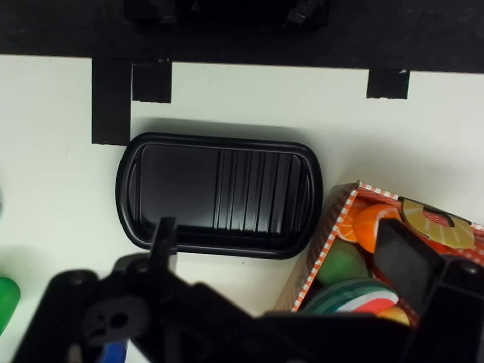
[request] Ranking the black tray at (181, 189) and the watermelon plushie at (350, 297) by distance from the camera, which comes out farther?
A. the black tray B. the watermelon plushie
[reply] A
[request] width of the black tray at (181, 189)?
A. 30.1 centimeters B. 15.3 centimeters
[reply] B
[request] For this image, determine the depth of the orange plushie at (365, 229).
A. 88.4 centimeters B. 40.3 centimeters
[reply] B
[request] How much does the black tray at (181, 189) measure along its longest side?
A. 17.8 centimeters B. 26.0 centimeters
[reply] B
